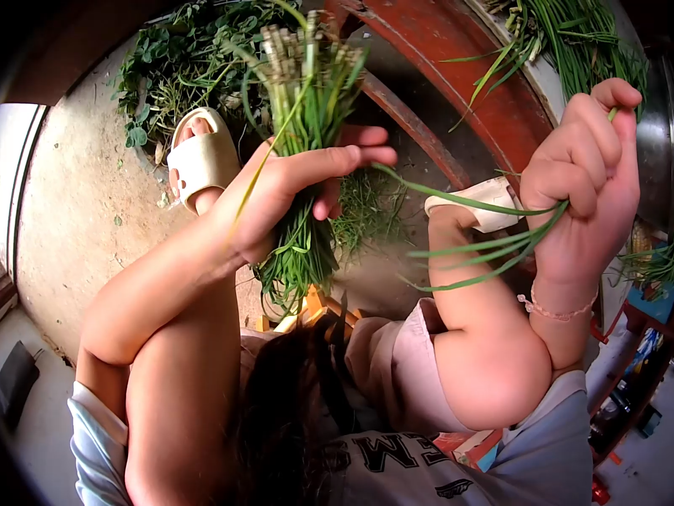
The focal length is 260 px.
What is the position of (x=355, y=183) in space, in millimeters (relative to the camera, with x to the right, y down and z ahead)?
(48, -193, 699)

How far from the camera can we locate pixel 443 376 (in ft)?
0.789

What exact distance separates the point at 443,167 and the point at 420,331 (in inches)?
12.48

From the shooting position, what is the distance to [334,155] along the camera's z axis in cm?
14.3

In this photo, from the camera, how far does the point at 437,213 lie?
552 millimetres

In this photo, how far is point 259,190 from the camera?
0.451 feet

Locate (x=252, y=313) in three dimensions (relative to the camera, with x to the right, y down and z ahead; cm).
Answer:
(-26.8, 18.6, 77.0)

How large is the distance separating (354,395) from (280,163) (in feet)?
1.087

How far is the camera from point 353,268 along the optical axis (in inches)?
30.49

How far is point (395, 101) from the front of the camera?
15.35 inches

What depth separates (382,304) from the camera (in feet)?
2.661

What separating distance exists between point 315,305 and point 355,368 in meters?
0.241

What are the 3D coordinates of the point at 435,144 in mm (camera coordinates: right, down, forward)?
(178, -203, 428)

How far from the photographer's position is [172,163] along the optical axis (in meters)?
0.305

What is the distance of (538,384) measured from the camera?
16.4 centimetres
